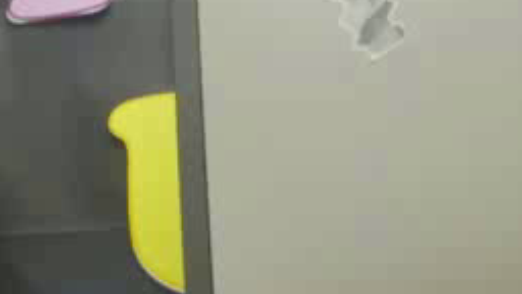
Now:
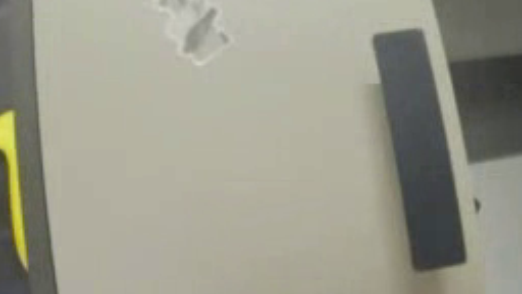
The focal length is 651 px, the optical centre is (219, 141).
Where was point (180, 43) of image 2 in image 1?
[354, 35]
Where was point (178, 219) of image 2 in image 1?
[346, 217]
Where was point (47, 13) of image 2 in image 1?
out of view
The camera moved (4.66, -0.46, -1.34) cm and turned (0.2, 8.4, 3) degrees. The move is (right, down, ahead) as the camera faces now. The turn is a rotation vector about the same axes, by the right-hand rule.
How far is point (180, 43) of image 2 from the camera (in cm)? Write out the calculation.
Same point in image 1: (354, 35)
Lens distortion: too large to triangulate
Depth by eye ≈ 41.3 cm
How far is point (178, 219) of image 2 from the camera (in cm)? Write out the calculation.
Same point in image 1: (346, 217)
Lens distortion: too large to triangulate
Depth by eye ≈ 39.2 cm
